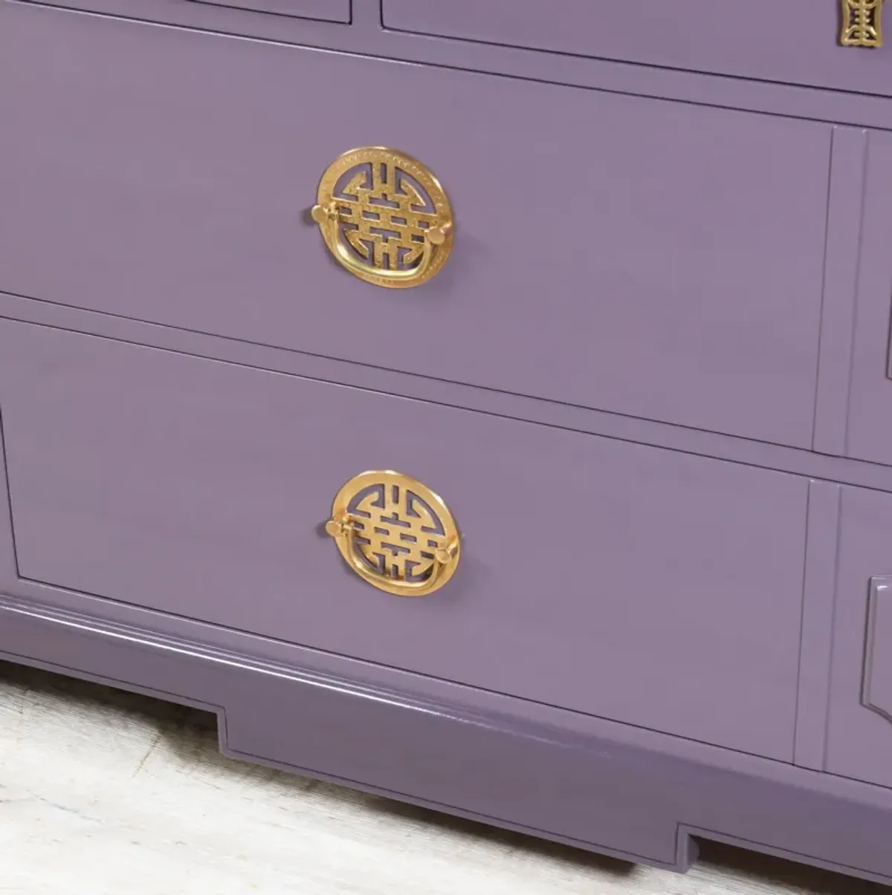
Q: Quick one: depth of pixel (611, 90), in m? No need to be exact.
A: Approximately 1.35 m.
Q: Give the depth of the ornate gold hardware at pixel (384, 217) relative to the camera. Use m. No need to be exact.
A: 1.43 m, roughly.
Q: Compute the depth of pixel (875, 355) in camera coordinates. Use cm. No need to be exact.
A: I'd say 135 cm.
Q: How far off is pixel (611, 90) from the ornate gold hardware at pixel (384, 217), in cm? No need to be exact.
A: ~15 cm
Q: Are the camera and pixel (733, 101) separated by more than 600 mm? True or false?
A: true
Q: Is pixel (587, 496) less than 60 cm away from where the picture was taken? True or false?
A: false
